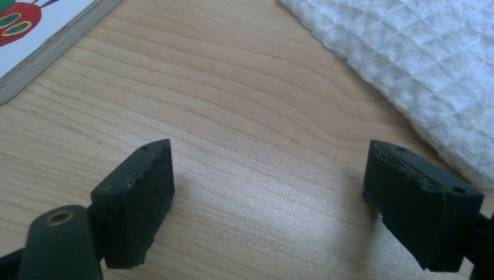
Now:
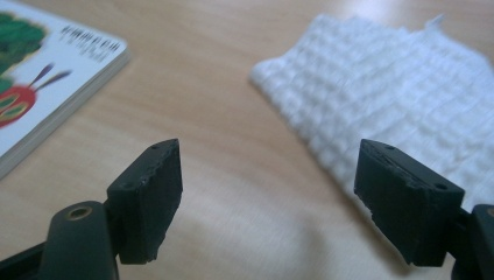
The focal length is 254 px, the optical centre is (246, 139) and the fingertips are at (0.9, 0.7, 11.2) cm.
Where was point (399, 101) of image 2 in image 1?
[456, 9]
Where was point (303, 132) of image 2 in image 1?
[340, 50]
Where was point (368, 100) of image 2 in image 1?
[422, 5]
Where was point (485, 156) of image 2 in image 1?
out of view
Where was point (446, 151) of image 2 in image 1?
out of view
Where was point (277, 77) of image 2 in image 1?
out of view
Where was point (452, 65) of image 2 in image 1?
out of view
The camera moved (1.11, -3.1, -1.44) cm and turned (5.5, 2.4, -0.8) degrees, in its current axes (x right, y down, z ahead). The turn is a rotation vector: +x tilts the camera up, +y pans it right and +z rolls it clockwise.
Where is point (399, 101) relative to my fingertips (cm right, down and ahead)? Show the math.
Match in image 1: (456, 9)
Lens distortion: small
Without the rotation = (456, 9) rotated by (-5.5, -2.4, 0.8) degrees = (432, 45)
Parallax in y = 45 - 101 = -56 px
Pixels from centre = 45 - 139 = -94 px
Depth = (focal length × move down - pixels from centre × move ahead) / parallax = (254 × (-3.1) - (-94) × (-1.44)) / (-56) = (-787.4 - 135.36) / (-56) = -922.76 / (-56) = 16.5 cm
Right of the camera = (x - centre x) × depth / focal length = (399 - 246) × 16.5 / 254 = 9.9 cm
Down from the camera = (y - centre y) × depth / focal length = (101 - 139) × 16.5 / 254 = -2.5 cm
From the fingertips = (right, down, depth) - fingertips = (9.9, -2.5, 16.5) - (0.9, 0.7, 11.2) = (9.0, -3.2, 5.3) cm
If I closed now, would that point be between the fingertips? no
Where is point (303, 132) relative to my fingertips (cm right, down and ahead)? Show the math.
Match in image 1: (340, 50)
Lens distortion: small
Without the rotation = (340, 50) rotated by (-5.5, -2.4, 0.8) degrees = (327, 79)
Parallax in y = 79 - 132 = -53 px
Pixels from centre = 79 - 139 = -60 px
Depth = (focal length × move down - pixels from centre × move ahead) / parallax = (254 × (-3.1) - (-60) × (-1.44)) / (-53) = (-787.4 - 86.4) / (-53) = -873.8 / (-53) = 16.5 cm
Right of the camera = (x - centre x) × depth / focal length = (303 - 246) × 16.5 / 254 = 3.7 cm
Down from the camera = (y - centre y) × depth / focal length = (132 - 139) × 16.5 / 254 = -0.5 cm
From the fingertips = (right, down, depth) - fingertips = (3.7, -0.5, 16.5) - (0.9, 0.7, 11.2) = (2.8, -1.2, 5.3) cm
If I closed now, would that point be between the fingertips? no
